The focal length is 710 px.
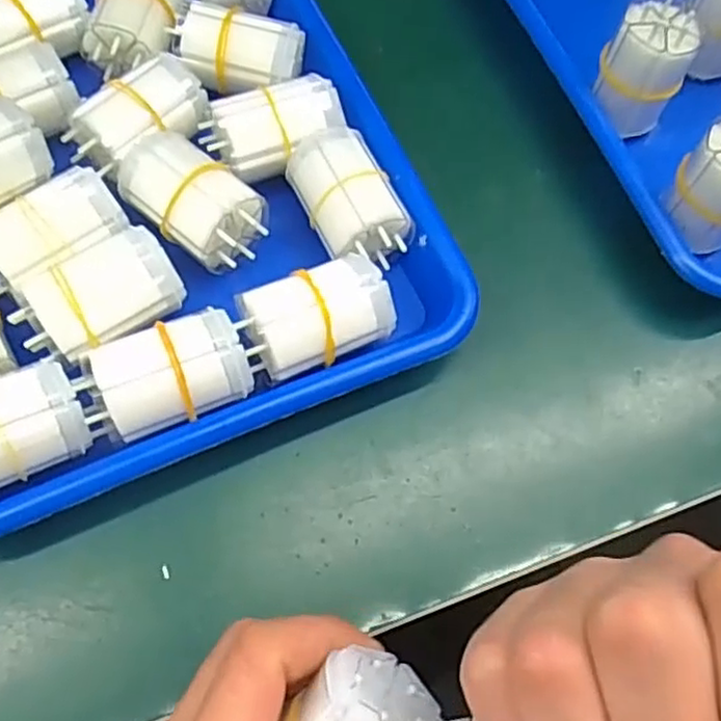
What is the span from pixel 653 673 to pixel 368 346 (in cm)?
18.4

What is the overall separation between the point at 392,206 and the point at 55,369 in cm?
15.3

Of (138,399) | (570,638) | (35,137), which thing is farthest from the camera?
(35,137)

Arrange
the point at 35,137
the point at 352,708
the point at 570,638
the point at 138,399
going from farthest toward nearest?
the point at 35,137 > the point at 138,399 > the point at 352,708 > the point at 570,638

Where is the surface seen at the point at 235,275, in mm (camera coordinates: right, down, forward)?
(-57, -38, 320)

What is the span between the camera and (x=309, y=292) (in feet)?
0.91

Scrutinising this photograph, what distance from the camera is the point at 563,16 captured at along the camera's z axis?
41.7 cm

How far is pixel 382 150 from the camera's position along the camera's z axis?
32.8cm

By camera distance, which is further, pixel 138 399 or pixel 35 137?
pixel 35 137

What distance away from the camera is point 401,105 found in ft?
1.24

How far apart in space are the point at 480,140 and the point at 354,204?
10.7cm

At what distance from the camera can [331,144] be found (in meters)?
0.32

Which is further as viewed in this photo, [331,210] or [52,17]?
[52,17]

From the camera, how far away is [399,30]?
16.05 inches

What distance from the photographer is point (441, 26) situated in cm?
41.0

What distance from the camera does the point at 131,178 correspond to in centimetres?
31.0

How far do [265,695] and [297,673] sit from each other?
13 millimetres

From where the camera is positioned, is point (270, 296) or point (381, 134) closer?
point (270, 296)

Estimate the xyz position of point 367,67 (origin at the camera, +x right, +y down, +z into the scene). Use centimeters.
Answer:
(0.4, -16.2, 39.1)

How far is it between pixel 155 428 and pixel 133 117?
0.14m

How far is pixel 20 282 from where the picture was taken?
11.35 inches

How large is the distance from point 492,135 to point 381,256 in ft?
0.35

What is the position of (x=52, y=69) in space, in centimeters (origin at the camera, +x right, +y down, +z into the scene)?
(-14.2, -13.4, 32.5)
